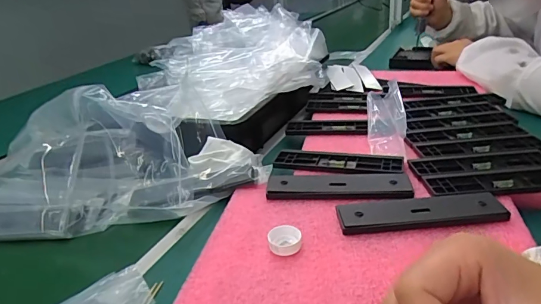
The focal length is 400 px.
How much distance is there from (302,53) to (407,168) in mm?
381

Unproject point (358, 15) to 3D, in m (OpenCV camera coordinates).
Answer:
(0.539, -0.829, 2.438)

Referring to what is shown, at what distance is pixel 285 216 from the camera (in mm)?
422

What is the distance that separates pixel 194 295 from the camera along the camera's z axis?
0.33 meters

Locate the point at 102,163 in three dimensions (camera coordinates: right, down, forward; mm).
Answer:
(-244, 16, 580)

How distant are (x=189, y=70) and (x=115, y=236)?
36.6 cm

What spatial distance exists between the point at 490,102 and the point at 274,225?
46.0 centimetres

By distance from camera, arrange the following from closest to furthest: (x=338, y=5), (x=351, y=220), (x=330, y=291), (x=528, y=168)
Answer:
(x=330, y=291) → (x=351, y=220) → (x=528, y=168) → (x=338, y=5)

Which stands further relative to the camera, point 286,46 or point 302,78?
point 286,46

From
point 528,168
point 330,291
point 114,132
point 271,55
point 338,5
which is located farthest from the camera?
point 338,5

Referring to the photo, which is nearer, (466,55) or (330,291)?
(330,291)

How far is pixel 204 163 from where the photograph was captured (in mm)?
515

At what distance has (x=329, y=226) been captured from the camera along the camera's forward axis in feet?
1.31

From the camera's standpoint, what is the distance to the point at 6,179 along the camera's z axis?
1.878ft

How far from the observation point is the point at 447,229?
381 millimetres

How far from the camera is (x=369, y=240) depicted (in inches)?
14.81

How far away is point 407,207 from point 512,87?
40.7 cm

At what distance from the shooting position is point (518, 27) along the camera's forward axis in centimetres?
103.6

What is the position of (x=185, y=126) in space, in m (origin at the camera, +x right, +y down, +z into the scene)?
(-0.121, -0.036, 0.566)

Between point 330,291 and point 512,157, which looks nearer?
point 330,291

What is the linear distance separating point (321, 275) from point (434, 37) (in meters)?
0.87

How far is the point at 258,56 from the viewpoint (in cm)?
74.5

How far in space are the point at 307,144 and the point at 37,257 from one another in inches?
14.98
